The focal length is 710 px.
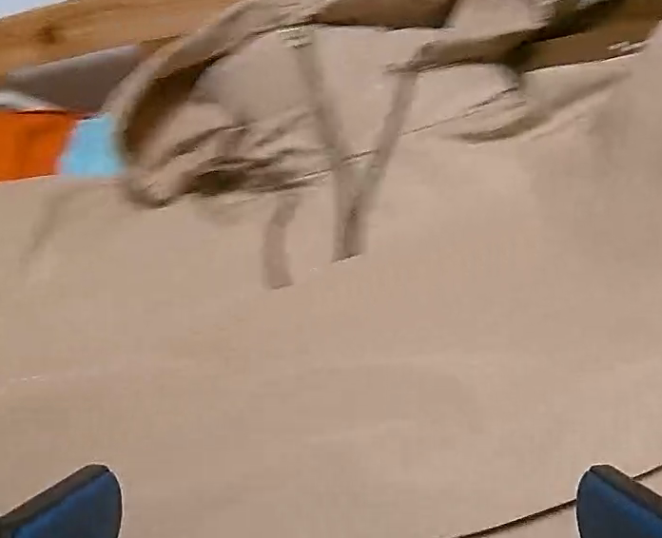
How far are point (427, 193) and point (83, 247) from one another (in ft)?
0.737

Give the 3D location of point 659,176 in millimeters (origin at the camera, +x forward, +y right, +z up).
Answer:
(331, 165, 48)

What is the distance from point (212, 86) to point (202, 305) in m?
0.161

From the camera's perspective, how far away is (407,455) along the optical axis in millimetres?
281

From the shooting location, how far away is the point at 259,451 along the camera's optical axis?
301mm

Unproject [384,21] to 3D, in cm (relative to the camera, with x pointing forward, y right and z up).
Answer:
(48.2, 3.7, 17.5)

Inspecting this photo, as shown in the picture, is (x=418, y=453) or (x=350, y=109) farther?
(x=350, y=109)

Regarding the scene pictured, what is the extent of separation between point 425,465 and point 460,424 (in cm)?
2.6

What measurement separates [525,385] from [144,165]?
0.979ft

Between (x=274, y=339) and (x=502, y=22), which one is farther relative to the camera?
(x=502, y=22)

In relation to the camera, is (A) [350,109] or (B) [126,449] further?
(A) [350,109]

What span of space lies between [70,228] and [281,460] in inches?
10.29

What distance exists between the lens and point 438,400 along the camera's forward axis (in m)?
0.304

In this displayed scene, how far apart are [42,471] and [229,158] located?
0.238 metres

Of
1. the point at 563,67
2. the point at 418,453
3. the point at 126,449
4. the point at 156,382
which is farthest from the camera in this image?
the point at 563,67

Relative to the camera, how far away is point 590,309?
320mm

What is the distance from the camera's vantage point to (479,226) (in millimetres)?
387

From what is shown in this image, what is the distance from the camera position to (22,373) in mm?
368

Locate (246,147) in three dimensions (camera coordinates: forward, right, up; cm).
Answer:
(45.8, -5.5, 7.9)

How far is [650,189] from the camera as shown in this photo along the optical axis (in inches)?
13.19

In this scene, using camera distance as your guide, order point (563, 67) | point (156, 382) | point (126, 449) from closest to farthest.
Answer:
point (126, 449) → point (156, 382) → point (563, 67)

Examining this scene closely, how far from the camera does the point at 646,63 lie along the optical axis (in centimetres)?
35.5

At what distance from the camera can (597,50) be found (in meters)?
0.446
